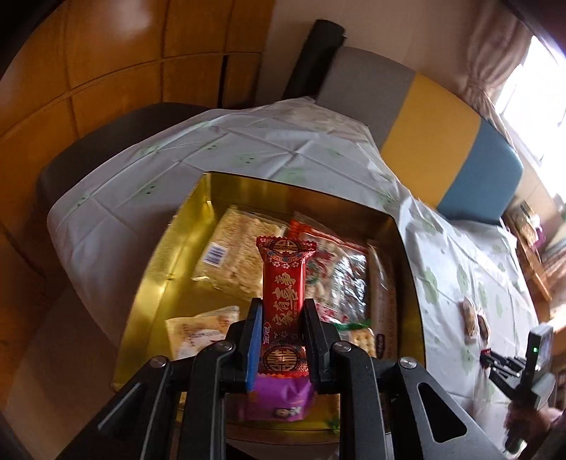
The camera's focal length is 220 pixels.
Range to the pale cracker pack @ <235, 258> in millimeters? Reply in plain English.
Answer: Approximately 228 mm.
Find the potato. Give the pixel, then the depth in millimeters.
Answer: The camera can't see the potato from here.
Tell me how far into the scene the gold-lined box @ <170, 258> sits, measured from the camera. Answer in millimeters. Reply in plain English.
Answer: Around 216 mm.
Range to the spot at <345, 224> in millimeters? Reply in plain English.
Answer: The depth is 303 mm.
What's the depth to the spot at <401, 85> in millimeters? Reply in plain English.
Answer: The depth is 634 mm.
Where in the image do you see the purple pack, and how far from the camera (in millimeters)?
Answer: <283, 400>, 138 mm
